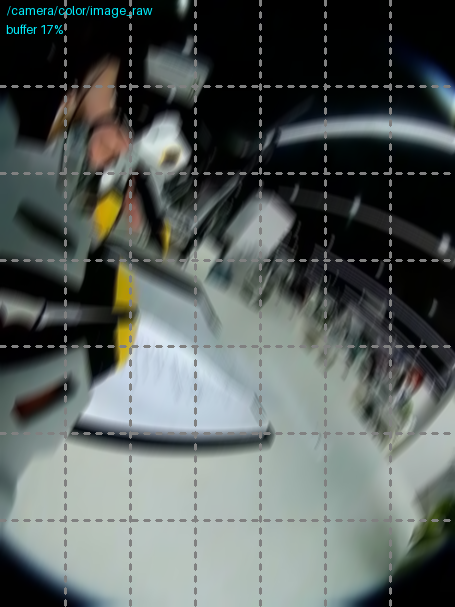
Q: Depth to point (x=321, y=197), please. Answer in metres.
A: Point (x=321, y=197) sits about 3.16 meters away.
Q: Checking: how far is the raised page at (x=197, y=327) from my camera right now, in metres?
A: Approximately 0.38 meters.
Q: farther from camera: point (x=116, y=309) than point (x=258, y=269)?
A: no
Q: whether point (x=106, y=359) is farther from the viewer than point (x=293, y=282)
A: no
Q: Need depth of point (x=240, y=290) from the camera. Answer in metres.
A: 3.76 meters, roughly.
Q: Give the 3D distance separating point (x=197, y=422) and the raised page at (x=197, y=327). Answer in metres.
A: I'd say 0.21 meters.
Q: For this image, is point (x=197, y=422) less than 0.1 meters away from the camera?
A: no
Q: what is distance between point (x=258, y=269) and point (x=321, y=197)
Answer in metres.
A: 2.00 meters or so.
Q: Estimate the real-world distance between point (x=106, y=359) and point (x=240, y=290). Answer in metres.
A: I'd say 3.72 meters.
